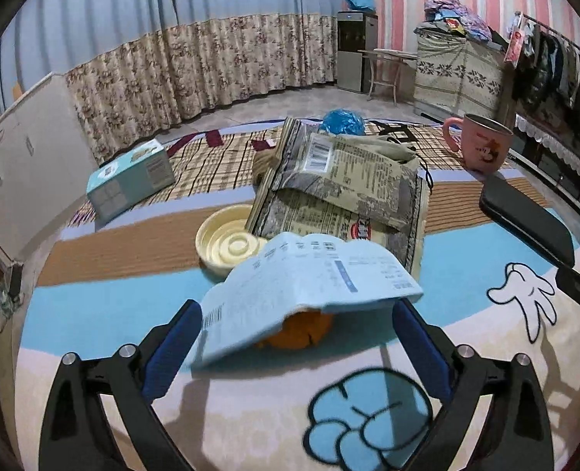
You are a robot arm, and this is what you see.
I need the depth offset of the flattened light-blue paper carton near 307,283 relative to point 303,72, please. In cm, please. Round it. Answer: Around -217 cm.
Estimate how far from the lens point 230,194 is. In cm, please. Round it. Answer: Around 23 cm.
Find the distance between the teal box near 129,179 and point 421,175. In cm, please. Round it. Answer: Around 33 cm.
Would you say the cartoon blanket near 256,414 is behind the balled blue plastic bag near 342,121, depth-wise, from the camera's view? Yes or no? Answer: No.
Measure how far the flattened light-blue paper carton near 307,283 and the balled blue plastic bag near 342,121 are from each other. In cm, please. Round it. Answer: Around 21 cm.
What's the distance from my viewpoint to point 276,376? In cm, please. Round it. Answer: Around 12 cm.
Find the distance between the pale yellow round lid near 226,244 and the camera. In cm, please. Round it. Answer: Around 18 cm.
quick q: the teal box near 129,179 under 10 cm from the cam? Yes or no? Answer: No.
